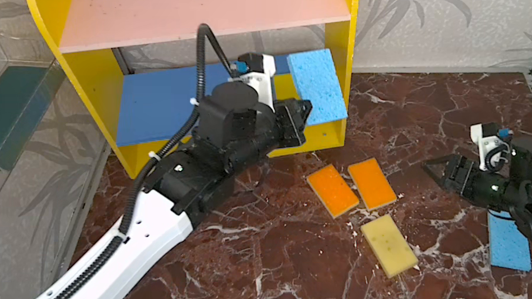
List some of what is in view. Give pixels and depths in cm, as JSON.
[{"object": "pale yellow sponge", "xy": [384, 240], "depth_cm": 90.2}]
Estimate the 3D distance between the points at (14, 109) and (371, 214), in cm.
69.9
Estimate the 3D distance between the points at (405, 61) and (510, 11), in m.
0.304
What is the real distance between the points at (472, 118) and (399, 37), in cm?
29.3
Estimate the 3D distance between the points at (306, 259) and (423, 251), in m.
0.246
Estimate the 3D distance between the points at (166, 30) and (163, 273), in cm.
48.9
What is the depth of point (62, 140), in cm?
98.3
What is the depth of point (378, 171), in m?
1.017
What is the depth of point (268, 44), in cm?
121.2
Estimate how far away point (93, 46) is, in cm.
70.9
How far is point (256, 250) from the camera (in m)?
0.906
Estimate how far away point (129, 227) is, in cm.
46.1
